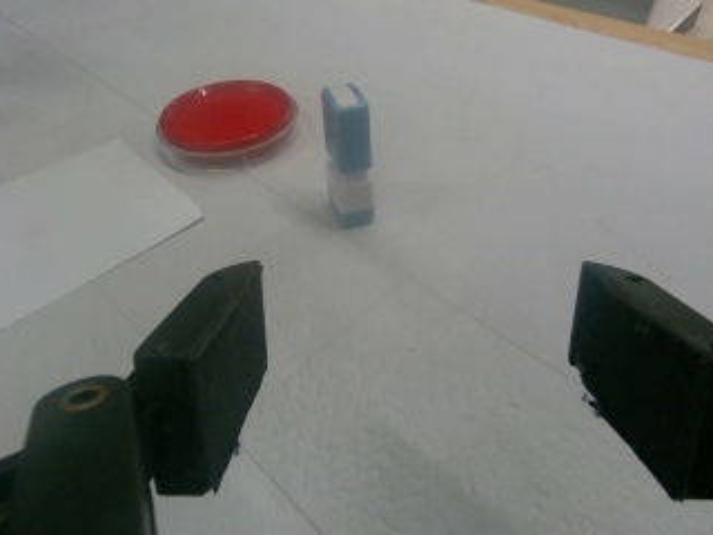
### What depth would a depth sensor at the camera report for the white paper sheet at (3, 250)? Report lengths in cm. Digits only.
22.4

### What depth would a depth sensor at the camera report for the small pale blue block at (346, 105)? Report lengths in cm. Digits only.
18.7

### What depth would a depth sensor at the camera report for the round red dish? Report lengths in cm. Digits only.
27.4

### Do you know how wide the small pale blue block at (346, 105) is? Report lengths in cm. Digits only.
1.8

